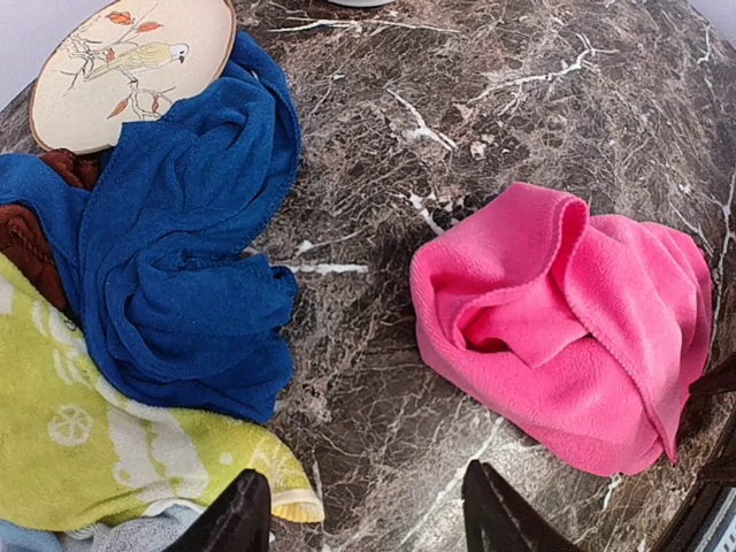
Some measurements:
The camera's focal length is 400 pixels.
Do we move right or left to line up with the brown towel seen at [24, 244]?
Left

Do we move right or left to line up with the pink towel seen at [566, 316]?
Right

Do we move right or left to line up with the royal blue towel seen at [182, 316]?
Left

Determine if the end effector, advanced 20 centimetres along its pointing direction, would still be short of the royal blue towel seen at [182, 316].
No

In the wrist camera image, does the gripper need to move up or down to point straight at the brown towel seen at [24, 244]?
Up

